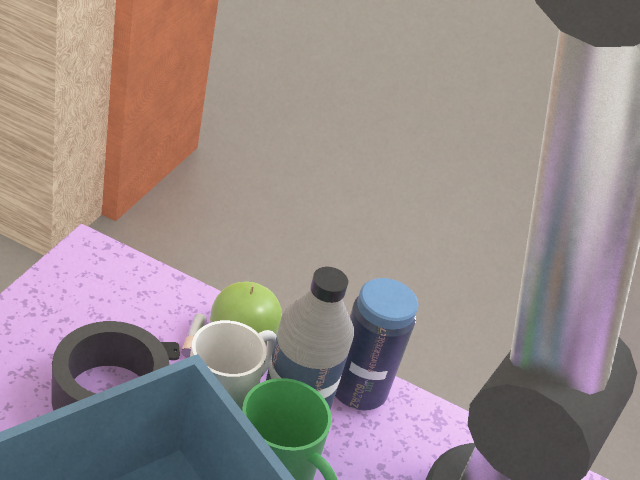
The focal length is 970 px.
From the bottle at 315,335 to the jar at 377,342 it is 9.0 centimeters.
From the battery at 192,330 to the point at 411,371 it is 107.9 centimeters.
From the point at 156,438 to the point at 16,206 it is 125.9 centimeters.
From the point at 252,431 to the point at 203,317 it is 24.9 centimeters.
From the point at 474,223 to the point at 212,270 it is 69.8 centimeters.
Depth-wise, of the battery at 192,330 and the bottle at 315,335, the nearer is the bottle.
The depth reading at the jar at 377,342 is 88.9 centimeters.
